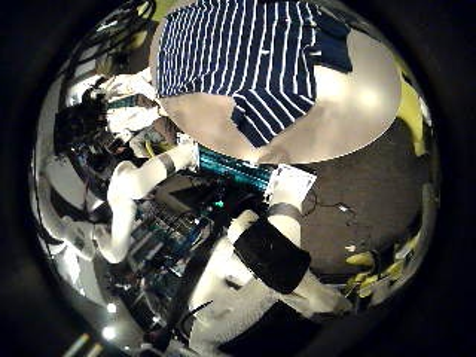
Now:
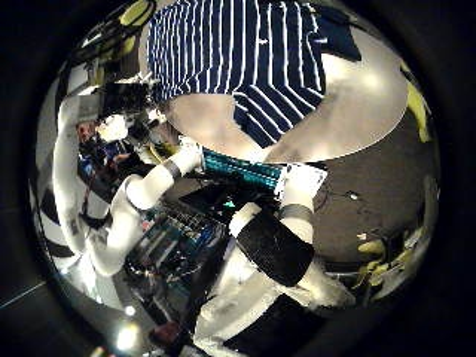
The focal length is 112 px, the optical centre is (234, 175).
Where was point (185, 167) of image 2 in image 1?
[179, 163]
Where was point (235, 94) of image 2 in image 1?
[235, 96]
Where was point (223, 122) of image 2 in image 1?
[222, 121]
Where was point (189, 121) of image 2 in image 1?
[190, 118]
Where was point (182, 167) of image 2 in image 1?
[176, 162]
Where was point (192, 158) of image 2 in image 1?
[187, 155]
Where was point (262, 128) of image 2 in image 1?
[257, 129]
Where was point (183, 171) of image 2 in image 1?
[177, 167]
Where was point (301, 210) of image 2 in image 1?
[289, 209]
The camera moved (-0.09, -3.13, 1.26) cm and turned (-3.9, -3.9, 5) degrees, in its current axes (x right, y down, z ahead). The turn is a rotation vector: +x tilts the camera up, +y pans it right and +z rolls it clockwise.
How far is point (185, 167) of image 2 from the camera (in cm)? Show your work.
Same point in image 1: (179, 163)
Lens distortion: small
With the camera's turn undone = (179, 163) rotated by (3.9, 3.9, -5) degrees = (187, 160)
Disparity in y = 160 - 167 = -7 px, too small to triangulate
Depth by eye ≈ 42.6 cm
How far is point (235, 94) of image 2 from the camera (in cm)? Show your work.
Same point in image 1: (235, 96)
Lens distortion: too large to triangulate
Depth by eye ≈ 20.2 cm
